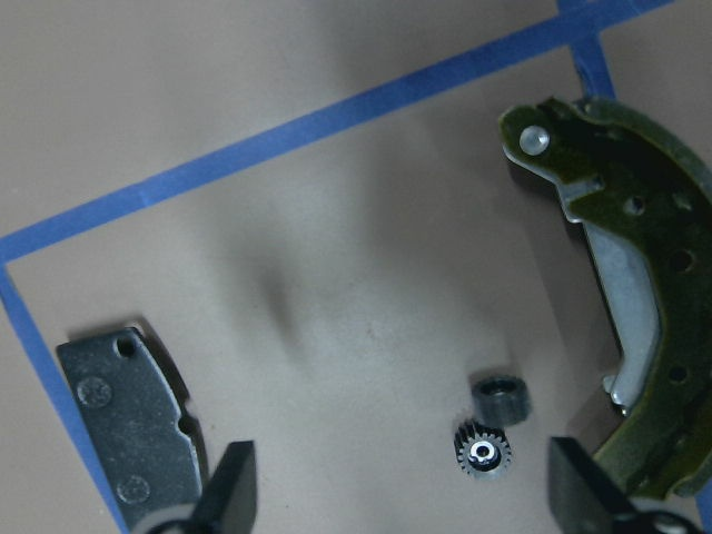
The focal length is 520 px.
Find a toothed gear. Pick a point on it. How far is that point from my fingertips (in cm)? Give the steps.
Where the fingertips would meet: pixel (399, 454), depth ~ 16.0 cm
Toothed gear: pixel (483, 450), depth ~ 21.0 cm
Ahead = object depth - fingertip depth = 21.0 - 16.0 = 5.0 cm
Right of the fingertips ~ 3.8 cm
Down from the fingertips ~ 1.6 cm
Straight-line distance = sqrt(ahead**2 + right**2 + down**2) = sqrt(5.0**2 + 3.8**2 + 1.6**2) = 6.5 cm
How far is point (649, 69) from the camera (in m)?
0.18
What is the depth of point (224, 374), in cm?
21.4
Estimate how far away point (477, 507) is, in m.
0.22
